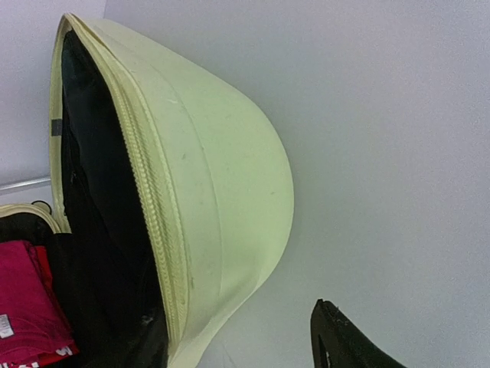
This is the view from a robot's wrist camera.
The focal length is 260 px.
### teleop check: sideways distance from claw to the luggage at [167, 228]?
Left: 2.4 cm.

